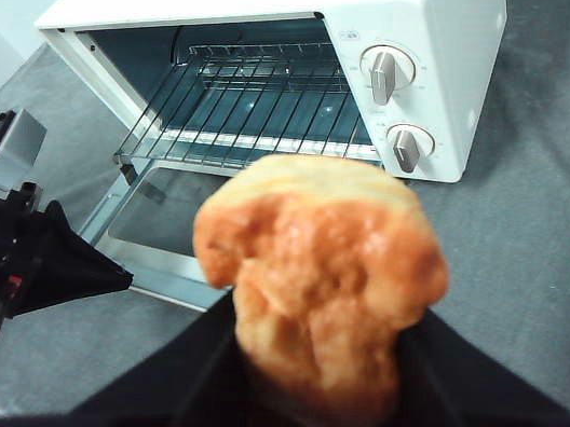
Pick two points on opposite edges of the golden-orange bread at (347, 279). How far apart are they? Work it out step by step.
True span ≈ 3.8 cm
Endpoints: (235, 328), (437, 240)
Span in pixels = √((437 − 235)² + (328 − 240)²) = 220 px
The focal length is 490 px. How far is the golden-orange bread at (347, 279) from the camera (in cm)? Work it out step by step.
Distance from the camera = focal length × true span ÷ span in pixels = 490 × 3.8 ÷ 220 = 8.5 cm
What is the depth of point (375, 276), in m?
0.079
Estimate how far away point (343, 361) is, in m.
0.080
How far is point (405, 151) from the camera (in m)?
0.352
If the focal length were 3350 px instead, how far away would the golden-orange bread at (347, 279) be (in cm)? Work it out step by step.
Distance from the camera = focal length × true span ÷ span in pixels = 3350 × 3.8 ÷ 220 = 57.9 cm
